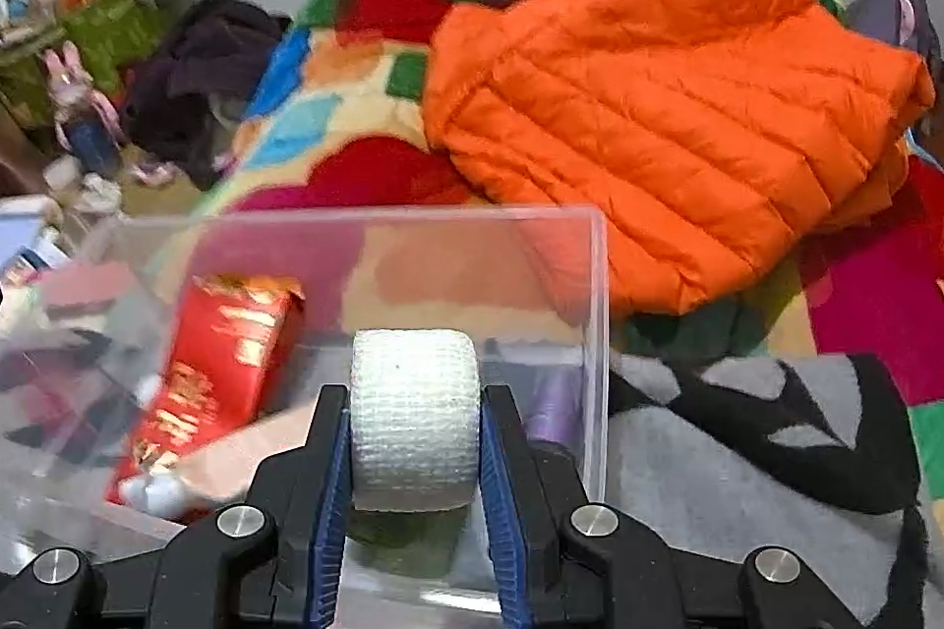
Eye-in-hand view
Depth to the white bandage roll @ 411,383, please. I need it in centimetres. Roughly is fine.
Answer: About 11cm from the camera.
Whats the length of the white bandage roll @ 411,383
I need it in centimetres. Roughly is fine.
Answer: 4cm end to end.
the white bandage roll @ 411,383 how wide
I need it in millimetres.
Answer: That'd be about 23mm.
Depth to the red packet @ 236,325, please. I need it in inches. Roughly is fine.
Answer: Somewhere near 11in.
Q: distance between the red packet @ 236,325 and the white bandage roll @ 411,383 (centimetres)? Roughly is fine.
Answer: About 18cm apart.
